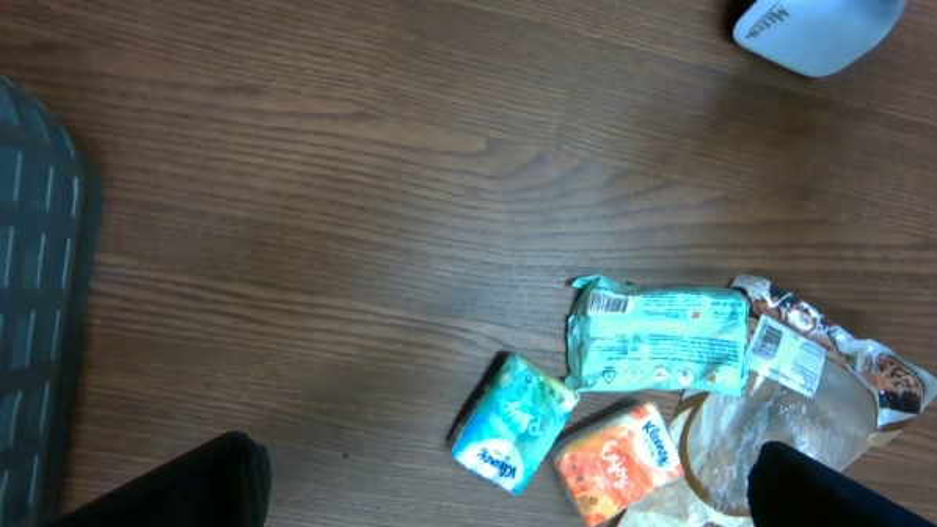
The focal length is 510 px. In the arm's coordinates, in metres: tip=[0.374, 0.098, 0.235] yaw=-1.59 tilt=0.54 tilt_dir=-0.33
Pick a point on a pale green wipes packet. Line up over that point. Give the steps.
Pale green wipes packet: pixel (656, 339)
Spot straight below the gripper: (435, 354)
Offset right in the picture ≈ 0.141 m
Offset up in the picture ≈ 0.011 m
Picture right, in the arm's axes = (cos(yaw), sin(yaw)) = (cos(-1.59), sin(-1.59)) = (-0.019, -1.000)
Picture up, in the arm's axes = (-sin(yaw), cos(yaw)) = (1.000, -0.019)
Move = offset right × picture right + offset up × picture up = 0.141 × (-0.019, -1.000) + 0.011 × (1.000, -0.019) = (0.008, -0.141) m
New position = tip + move = (0.374, 0.098) + (0.008, -0.141) = (0.382, -0.043) m
Length of the move = √(0.008² + (-0.141)²) = 0.141 m
Lined up before moving (within 0.02 m)? 0.141 ≥ 0.02, so no
